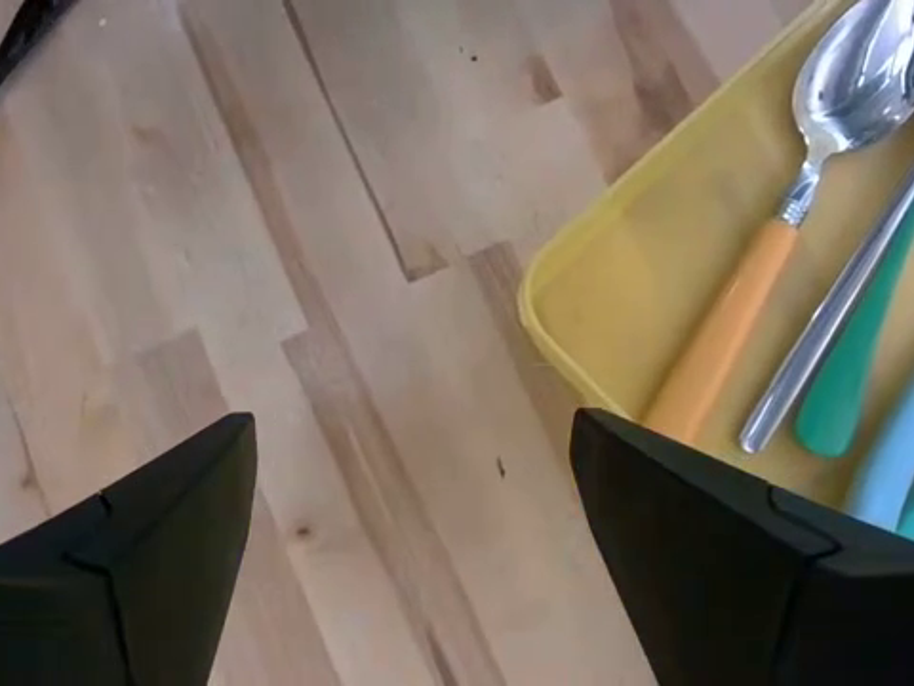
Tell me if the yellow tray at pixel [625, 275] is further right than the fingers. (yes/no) yes
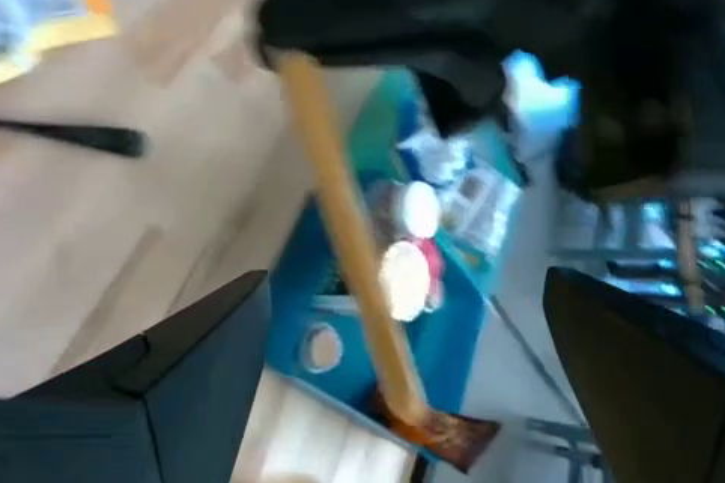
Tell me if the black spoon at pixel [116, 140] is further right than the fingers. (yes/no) no
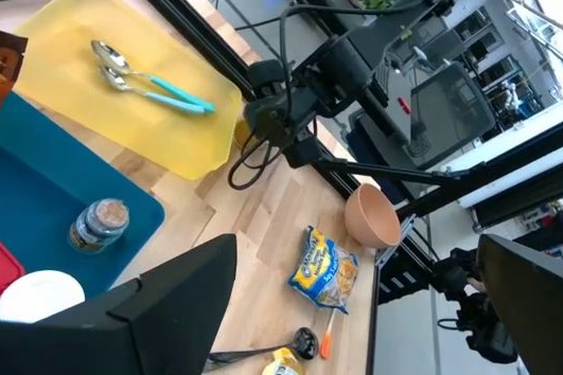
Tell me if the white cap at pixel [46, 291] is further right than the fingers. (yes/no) no
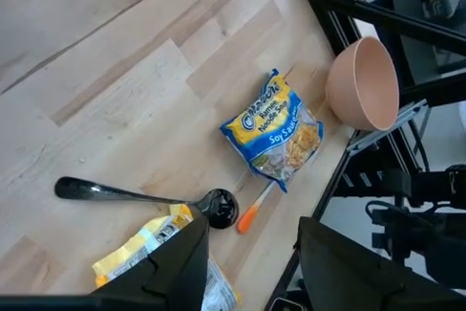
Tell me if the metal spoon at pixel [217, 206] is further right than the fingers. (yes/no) no
